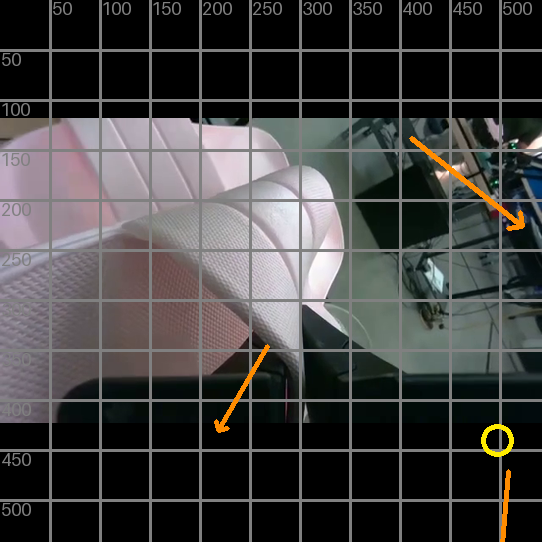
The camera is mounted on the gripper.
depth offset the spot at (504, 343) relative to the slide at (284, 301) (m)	4.10
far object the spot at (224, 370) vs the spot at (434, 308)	spot at (434, 308)
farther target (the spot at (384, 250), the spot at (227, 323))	spot at (384, 250)
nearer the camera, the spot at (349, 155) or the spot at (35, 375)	spot at (35, 375)
